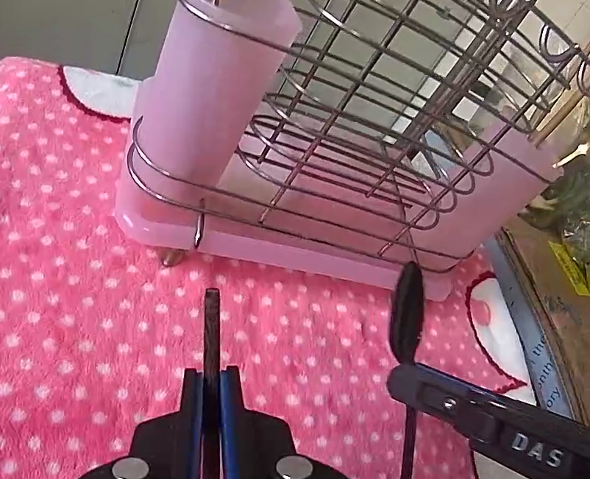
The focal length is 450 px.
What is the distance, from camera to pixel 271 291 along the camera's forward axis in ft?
1.02

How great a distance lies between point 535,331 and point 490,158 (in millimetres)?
283

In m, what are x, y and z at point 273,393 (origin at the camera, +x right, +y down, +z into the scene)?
(-0.011, 0.092, 0.264)

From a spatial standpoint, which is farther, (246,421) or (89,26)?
(89,26)

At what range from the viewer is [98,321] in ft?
0.77

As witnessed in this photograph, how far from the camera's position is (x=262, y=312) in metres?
0.30

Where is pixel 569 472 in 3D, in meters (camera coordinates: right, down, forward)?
(0.096, 0.073, 0.117)

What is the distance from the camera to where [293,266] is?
297 millimetres

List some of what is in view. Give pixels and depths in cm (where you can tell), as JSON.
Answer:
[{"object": "spoon", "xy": [408, 303], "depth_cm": 23.0}, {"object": "cardboard box", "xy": [563, 299], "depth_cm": 48.1}, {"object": "pink dotted cloth", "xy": [40, 299], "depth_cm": 22.4}, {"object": "thin dark chopstick", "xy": [211, 336]}, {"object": "wire utensil rack", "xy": [371, 115]}]

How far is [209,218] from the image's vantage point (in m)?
0.27

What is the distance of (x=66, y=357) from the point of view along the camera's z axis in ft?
0.69

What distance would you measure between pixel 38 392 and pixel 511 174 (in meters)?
0.31

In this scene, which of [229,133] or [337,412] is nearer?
[229,133]

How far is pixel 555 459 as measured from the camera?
12.3cm

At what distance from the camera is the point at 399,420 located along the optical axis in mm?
297

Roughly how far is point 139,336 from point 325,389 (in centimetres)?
12.3

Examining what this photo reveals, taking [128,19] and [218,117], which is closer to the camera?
[218,117]

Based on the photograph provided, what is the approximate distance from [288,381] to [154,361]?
8.5 centimetres
